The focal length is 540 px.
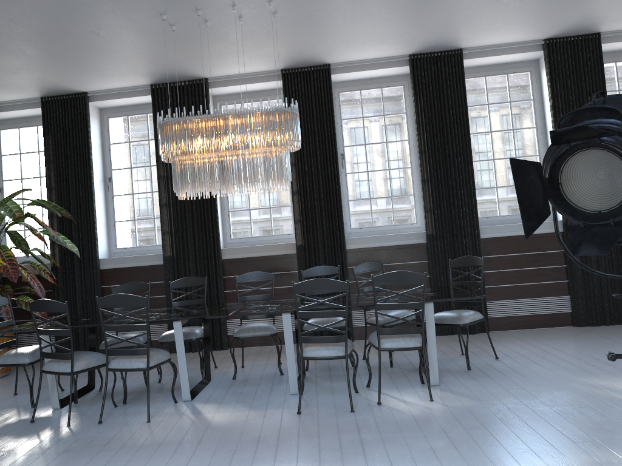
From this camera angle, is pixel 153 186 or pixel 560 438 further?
pixel 153 186

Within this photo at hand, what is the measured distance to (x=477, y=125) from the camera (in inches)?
262

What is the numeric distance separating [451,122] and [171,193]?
11.3 feet

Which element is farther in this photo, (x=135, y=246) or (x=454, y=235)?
(x=135, y=246)

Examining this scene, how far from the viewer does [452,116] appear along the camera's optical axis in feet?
20.7

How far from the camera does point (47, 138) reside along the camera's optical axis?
266 inches

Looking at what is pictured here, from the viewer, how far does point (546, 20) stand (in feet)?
18.5

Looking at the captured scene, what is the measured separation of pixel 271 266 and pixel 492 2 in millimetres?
3704

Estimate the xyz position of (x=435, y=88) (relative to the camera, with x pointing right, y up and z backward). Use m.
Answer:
(1.47, 1.45, -6.33)

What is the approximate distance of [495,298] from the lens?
245 inches

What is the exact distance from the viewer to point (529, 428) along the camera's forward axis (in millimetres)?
3216

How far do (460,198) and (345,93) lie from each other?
1.97 meters

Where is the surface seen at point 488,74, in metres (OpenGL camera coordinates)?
(2.19, 1.70, -6.65)

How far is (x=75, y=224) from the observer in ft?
21.9

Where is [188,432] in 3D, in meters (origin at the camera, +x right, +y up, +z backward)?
(-0.83, -1.50, -3.64)

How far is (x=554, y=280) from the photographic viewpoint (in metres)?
6.15

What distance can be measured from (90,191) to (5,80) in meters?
1.55

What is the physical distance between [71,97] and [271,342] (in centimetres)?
393

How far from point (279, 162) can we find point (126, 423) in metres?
2.35

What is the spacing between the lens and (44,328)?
4374 mm

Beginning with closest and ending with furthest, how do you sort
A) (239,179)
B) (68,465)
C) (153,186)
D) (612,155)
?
(612,155)
(68,465)
(239,179)
(153,186)

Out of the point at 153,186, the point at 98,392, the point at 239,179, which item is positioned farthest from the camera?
the point at 153,186

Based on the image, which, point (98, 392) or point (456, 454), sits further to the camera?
point (98, 392)
